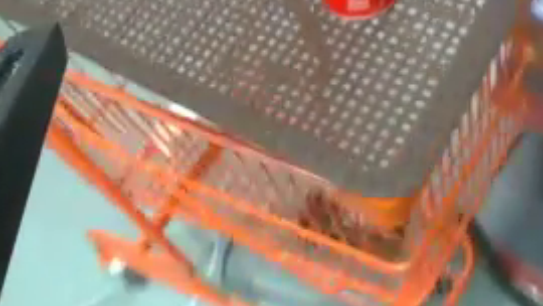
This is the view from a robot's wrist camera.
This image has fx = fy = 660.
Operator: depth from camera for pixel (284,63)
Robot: Close to 52.6 centimetres.
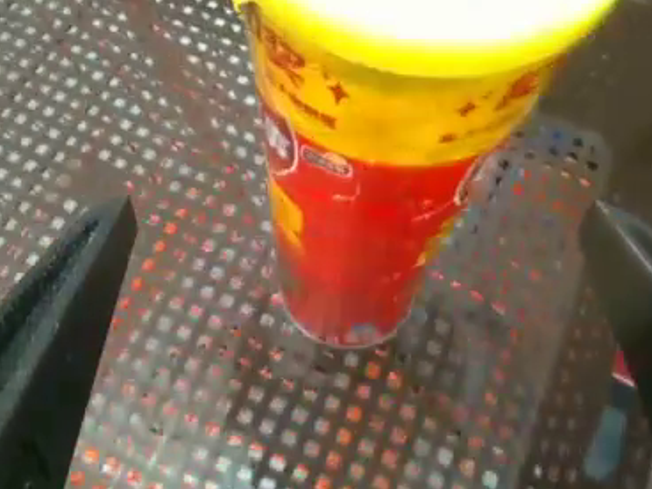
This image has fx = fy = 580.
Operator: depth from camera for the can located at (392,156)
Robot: Close to 11.3 centimetres.
